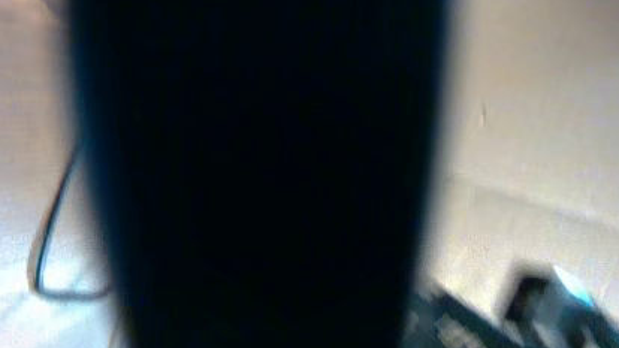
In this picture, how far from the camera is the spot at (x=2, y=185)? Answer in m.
That's 0.271 m.
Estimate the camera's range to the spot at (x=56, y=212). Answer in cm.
It's 33.4 cm away.
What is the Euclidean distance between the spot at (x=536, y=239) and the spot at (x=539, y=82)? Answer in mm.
Close to 278 mm.
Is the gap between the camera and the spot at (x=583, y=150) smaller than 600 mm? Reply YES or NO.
NO
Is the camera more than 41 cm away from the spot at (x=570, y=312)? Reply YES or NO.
NO
